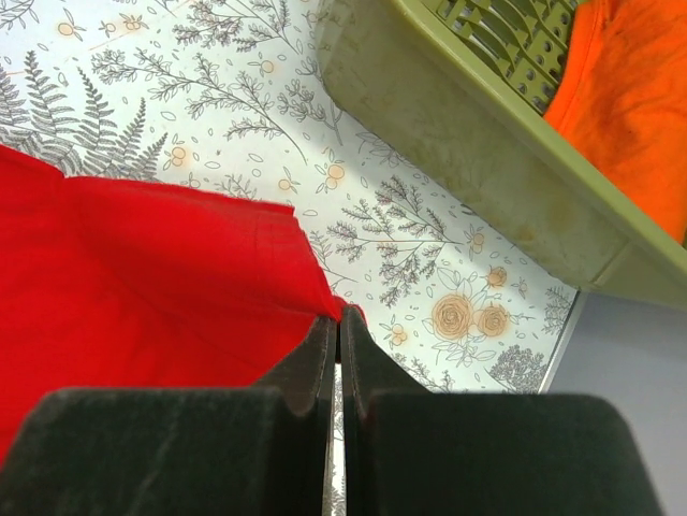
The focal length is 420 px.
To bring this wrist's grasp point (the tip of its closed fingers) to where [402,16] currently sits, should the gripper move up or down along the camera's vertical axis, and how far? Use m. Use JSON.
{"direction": "up", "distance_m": 0.119}

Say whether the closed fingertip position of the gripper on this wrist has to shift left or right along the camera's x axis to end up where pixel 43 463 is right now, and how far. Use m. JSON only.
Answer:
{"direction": "left", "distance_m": 0.021}

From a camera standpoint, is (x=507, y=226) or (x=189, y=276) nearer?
(x=189, y=276)

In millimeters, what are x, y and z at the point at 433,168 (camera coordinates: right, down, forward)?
(66, -70, 313)

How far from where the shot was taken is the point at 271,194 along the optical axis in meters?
0.320

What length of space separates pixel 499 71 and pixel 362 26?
18.6 centimetres

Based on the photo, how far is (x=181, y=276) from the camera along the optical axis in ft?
0.808

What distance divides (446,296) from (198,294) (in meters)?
0.206

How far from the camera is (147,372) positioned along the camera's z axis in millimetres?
291

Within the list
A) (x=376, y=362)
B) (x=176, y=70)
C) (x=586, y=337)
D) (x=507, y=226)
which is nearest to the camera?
(x=376, y=362)

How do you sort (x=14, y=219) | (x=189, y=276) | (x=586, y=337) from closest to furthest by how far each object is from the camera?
(x=189, y=276) → (x=14, y=219) → (x=586, y=337)

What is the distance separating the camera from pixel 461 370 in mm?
367

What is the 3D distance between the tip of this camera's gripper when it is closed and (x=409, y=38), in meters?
0.121

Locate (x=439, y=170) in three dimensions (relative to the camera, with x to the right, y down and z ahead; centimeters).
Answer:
(7.0, -6.7, 30.7)

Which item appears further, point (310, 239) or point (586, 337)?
point (586, 337)

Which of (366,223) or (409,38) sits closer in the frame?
(409,38)

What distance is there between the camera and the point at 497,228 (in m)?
0.352

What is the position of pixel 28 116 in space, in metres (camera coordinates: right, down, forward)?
(-0.209, -0.097, 0.276)

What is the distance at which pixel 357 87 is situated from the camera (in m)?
0.274

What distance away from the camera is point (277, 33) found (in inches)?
12.59

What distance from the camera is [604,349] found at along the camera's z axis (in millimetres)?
389

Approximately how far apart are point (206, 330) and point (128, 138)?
145mm

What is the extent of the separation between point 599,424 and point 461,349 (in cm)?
34.9

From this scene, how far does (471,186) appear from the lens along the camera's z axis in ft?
0.978

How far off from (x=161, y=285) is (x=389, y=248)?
0.175m

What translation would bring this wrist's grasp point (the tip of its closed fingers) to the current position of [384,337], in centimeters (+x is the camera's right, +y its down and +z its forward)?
(3.5, 4.2, 19.8)

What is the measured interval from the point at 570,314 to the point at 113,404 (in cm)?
43.9
